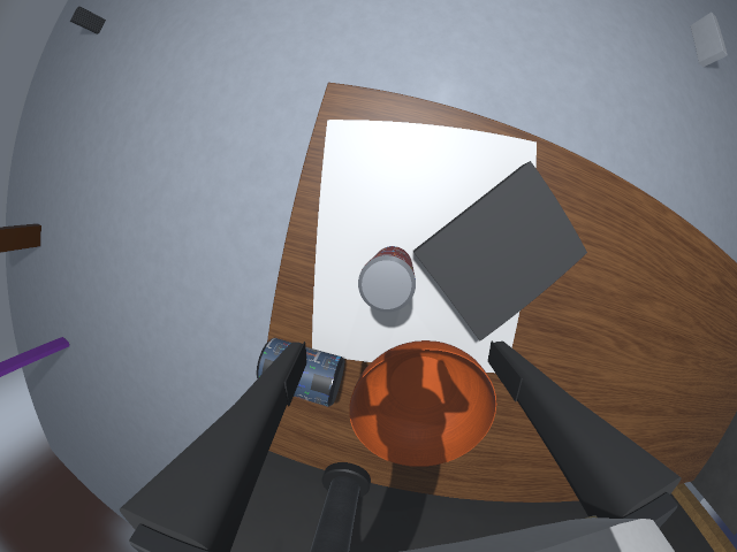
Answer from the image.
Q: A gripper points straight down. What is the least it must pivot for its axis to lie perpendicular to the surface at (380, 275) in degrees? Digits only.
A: 0
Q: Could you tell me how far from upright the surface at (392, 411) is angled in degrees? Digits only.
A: 51
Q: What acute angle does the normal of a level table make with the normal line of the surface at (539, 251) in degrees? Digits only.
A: 0
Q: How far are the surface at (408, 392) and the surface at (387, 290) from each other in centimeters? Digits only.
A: 22.7
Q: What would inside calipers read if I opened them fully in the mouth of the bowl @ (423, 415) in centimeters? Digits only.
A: 18.3
